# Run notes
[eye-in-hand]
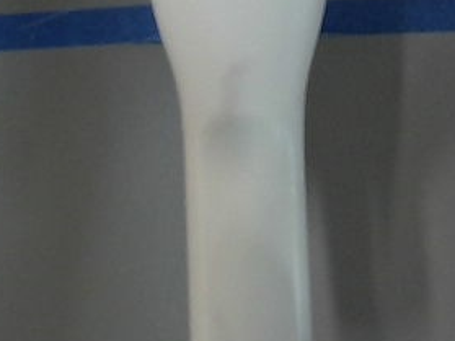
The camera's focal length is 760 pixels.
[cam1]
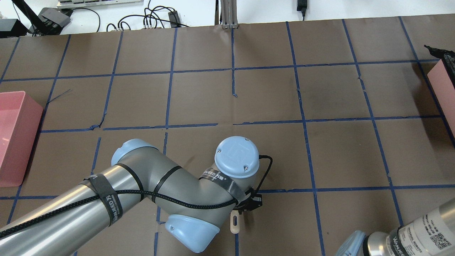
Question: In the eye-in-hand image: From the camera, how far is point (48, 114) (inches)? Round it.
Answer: 8 in.

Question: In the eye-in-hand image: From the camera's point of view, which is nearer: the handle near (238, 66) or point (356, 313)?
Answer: The handle near (238, 66).

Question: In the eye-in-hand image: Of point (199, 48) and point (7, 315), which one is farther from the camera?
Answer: Point (7, 315).

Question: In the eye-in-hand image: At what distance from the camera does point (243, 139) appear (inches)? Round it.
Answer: 6 in.

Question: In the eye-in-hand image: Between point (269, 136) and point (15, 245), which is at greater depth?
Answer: Point (15, 245).

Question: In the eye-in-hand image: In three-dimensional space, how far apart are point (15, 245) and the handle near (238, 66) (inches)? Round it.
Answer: 5 in.

